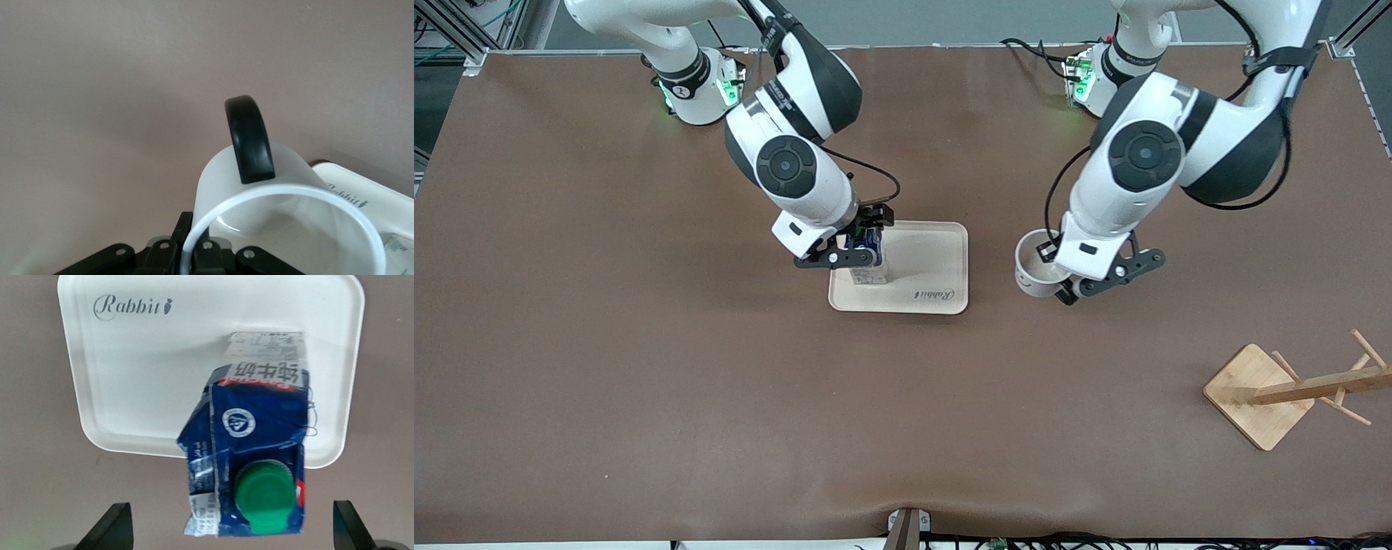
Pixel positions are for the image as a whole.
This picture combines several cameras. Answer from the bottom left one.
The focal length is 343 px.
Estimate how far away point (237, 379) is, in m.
0.211
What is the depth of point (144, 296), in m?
0.346
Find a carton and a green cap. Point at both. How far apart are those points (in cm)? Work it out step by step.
Carton: at (253, 452), depth: about 17.3 cm
Green cap: at (267, 500), depth: about 17.0 cm
Offset in the image plane: about 2.4 cm
Depth offset = 17.3 - 17.0 = 0.3 cm
Straight-line distance = sqrt(offset in the image plane^2 + depth offset^2) = sqrt(2.4^2 + 0.3^2) = 2.4 cm
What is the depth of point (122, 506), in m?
0.141
